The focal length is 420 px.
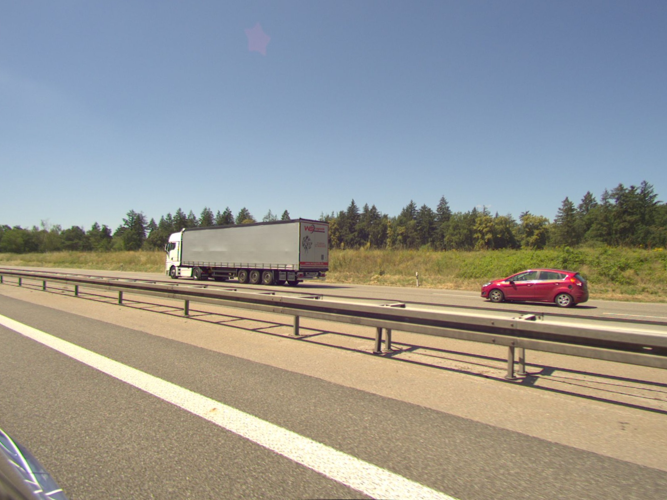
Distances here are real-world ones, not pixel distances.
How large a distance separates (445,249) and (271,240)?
1454 centimetres

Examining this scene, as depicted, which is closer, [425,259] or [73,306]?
[73,306]

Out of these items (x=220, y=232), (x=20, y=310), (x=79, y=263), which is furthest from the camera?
(x=79, y=263)

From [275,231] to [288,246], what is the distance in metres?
1.56

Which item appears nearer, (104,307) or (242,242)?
(104,307)

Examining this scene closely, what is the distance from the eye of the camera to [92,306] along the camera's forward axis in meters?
11.6

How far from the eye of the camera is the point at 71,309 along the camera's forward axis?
1102cm

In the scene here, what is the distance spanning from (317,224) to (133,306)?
12.7m

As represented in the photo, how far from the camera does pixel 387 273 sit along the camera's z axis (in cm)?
3261

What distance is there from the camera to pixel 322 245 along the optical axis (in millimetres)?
22987

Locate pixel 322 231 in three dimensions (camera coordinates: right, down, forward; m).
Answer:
(-0.61, -0.99, 23.12)

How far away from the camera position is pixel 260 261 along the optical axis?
87.7 ft

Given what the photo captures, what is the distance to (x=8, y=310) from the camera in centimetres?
1109

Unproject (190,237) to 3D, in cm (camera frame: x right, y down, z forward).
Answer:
(-1106, -93, 3273)

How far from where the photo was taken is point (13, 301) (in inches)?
523

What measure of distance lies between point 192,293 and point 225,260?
20782 mm

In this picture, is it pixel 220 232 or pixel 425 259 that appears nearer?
pixel 220 232

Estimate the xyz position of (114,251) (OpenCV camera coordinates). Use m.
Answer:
(-39.08, 0.33, 75.85)

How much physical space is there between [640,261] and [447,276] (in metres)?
11.2

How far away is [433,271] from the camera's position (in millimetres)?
30283

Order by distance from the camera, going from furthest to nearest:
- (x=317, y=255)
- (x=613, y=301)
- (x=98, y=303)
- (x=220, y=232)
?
(x=220, y=232) > (x=317, y=255) > (x=613, y=301) > (x=98, y=303)

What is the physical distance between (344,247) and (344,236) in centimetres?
62

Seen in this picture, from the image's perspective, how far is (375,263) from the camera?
3455 centimetres
